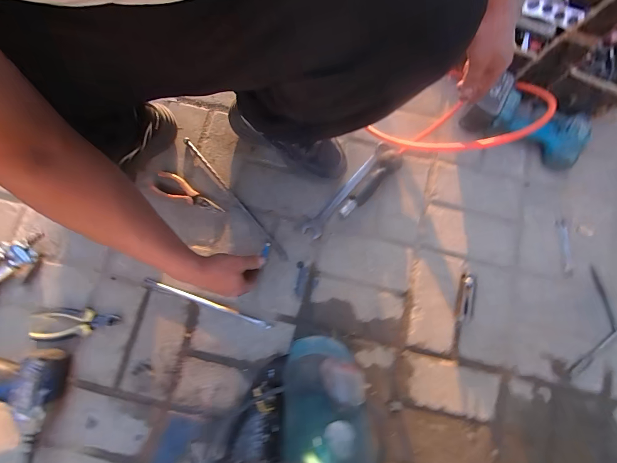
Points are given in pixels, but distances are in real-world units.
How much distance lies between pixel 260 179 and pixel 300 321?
0.297 metres

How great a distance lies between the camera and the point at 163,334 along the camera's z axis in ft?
1.851

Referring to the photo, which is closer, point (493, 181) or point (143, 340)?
point (143, 340)

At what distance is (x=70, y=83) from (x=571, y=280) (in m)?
0.916

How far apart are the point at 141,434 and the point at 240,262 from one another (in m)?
0.366

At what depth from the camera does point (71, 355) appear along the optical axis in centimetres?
55.0

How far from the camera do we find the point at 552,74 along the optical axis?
1.998 feet

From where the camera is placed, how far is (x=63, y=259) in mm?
588

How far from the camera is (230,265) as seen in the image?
46.8 cm

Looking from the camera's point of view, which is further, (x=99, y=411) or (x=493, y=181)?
(x=493, y=181)

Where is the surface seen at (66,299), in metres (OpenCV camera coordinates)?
(-0.457, 0.128, 0.571)

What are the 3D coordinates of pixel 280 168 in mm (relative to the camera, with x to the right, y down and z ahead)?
(-57, -131, 627)

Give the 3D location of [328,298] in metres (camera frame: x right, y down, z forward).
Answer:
(0.040, 0.132, 0.594)

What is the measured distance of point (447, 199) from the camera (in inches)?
25.06

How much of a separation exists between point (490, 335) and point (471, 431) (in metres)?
0.174

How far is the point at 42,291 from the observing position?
1.890 ft

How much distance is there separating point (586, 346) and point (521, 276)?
0.546 feet

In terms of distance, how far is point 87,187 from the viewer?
1.069 ft

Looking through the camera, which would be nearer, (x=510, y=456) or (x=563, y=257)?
(x=510, y=456)

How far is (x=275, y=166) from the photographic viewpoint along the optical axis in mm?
630

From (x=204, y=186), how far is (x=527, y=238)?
673 mm
